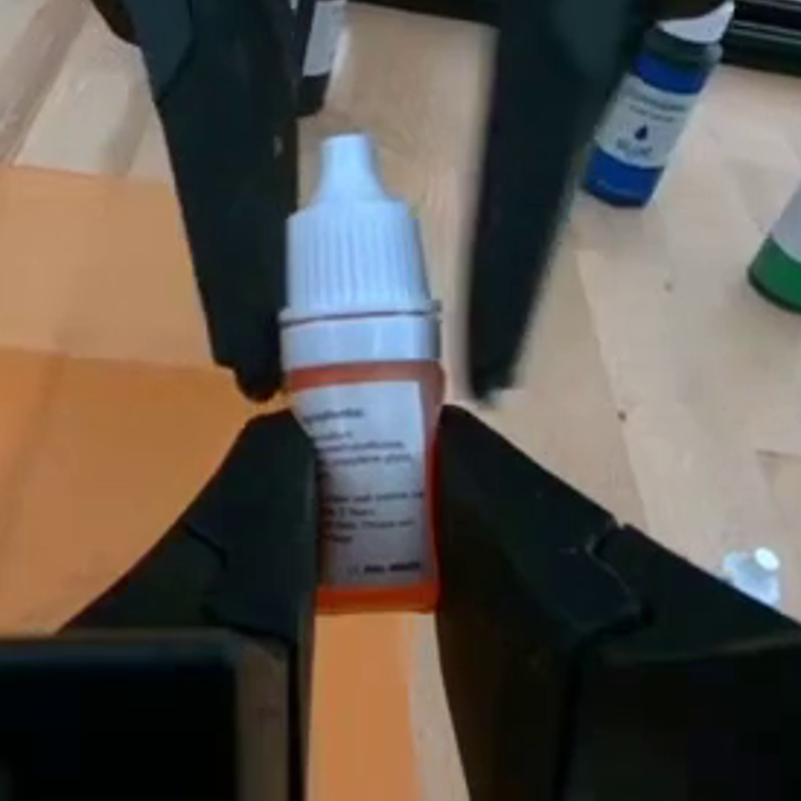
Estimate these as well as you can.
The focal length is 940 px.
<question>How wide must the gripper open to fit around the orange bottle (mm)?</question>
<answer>16 millimeters</answer>
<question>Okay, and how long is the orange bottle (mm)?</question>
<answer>51 millimeters</answer>
